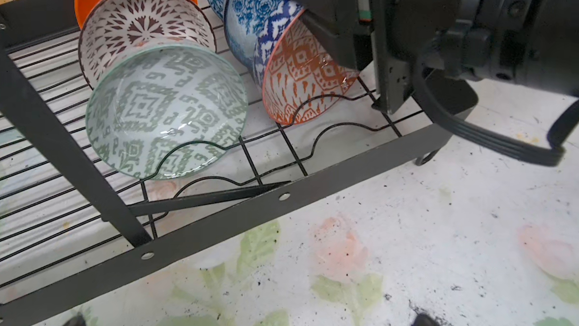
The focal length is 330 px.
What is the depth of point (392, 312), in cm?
23.6
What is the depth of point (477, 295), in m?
0.238
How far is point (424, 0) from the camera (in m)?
0.147
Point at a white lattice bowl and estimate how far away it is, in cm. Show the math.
Position in the image: (144, 13)
Edge pixels: (78, 47), (198, 8)
Span in pixels = √((198 - 78)² + (47 - 8)²) = 126 px
Physical span ≈ 10.2 cm
Distance = focal length × physical span / span in pixels = 330 × 10.2 / 126 = 26.7 cm
